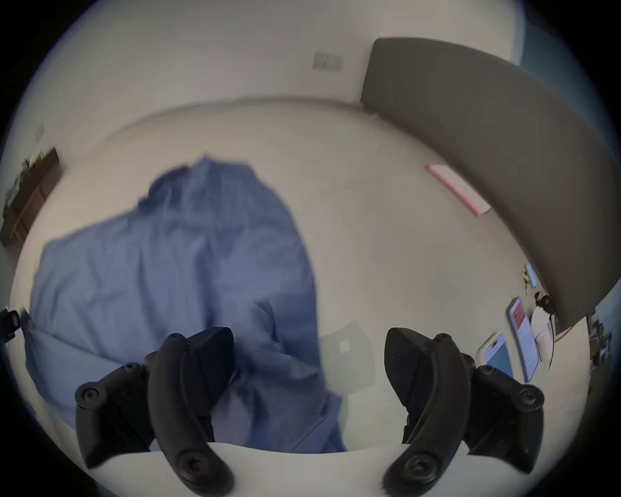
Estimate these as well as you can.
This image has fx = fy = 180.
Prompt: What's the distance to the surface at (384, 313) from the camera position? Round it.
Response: 0.18 m

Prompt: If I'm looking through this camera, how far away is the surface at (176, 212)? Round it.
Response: 0.20 m

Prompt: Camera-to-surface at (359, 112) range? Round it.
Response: 0.74 m

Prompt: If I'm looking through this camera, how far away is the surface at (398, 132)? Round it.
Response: 0.61 m

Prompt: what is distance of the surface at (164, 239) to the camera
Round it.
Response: 0.19 m

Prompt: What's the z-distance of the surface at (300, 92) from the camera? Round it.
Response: 0.81 m

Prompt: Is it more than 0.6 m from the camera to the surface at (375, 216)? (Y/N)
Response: N

